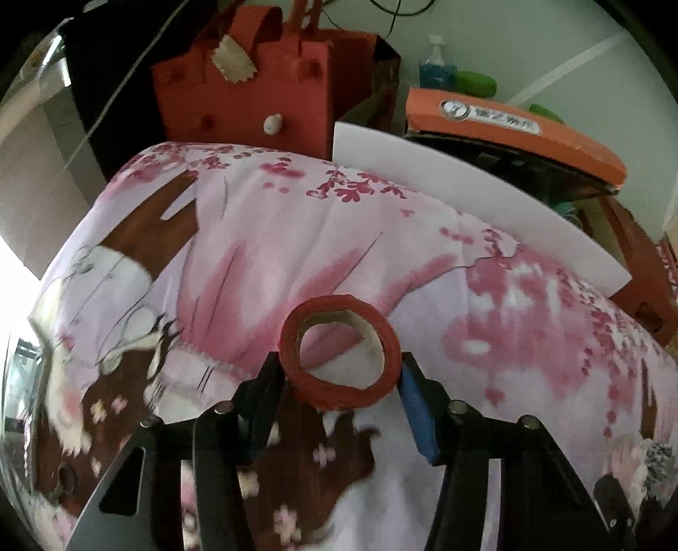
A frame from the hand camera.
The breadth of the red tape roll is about 0.05 meters.
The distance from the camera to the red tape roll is 0.10 meters.
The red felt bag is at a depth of 0.18 meters.
